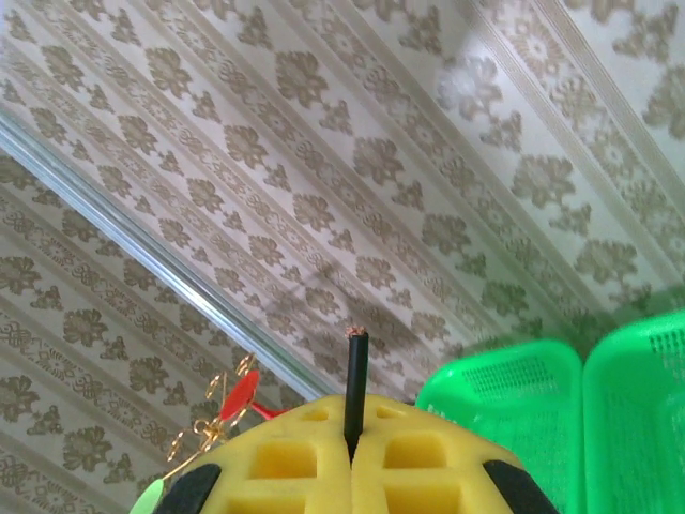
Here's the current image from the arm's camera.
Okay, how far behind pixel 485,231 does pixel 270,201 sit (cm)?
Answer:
10.4 centimetres
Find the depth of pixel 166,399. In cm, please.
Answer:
74.4 centimetres
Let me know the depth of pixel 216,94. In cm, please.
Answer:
54.9 centimetres
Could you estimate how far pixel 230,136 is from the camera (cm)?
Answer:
58.7 centimetres
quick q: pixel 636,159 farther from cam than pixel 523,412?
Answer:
No
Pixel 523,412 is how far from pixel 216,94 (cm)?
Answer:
63.0 centimetres
